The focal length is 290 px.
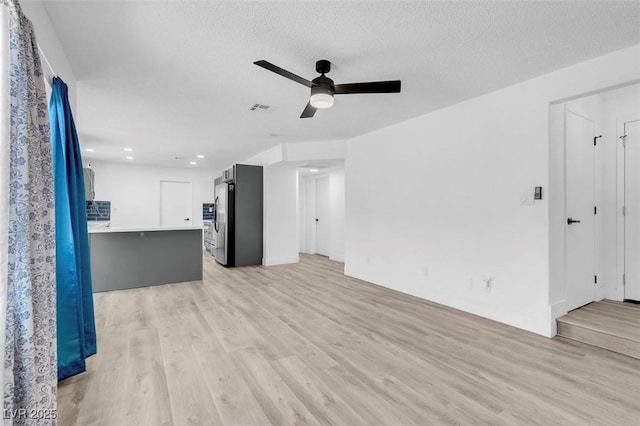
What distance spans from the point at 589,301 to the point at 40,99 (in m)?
5.10

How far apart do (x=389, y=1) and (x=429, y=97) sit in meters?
1.75

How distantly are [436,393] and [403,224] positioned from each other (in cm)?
261

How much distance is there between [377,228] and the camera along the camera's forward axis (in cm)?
473

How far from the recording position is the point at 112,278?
177 inches

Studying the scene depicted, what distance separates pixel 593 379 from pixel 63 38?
4596mm

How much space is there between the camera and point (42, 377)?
1.39 m

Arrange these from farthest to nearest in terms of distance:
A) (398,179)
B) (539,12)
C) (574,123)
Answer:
(398,179)
(574,123)
(539,12)

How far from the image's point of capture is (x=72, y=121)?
2236mm

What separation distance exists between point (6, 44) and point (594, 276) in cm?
516

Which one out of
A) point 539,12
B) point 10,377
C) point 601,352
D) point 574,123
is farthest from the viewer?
point 574,123

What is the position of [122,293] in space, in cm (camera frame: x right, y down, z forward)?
(-292, 119, 434)

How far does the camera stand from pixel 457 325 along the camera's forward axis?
3.05 metres

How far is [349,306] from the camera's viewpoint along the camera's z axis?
367cm

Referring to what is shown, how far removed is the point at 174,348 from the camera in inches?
101

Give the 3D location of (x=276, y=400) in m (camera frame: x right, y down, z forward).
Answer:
(-0.27, 1.18, 1.85)

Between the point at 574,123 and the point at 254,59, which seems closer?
the point at 254,59

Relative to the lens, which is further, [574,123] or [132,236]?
[132,236]

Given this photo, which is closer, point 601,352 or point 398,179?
point 601,352

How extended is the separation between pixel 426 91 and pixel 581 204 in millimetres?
2130

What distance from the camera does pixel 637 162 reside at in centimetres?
335

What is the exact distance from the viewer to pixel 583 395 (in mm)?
1895

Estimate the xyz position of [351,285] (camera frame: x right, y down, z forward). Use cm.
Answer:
(50, 116, 469)
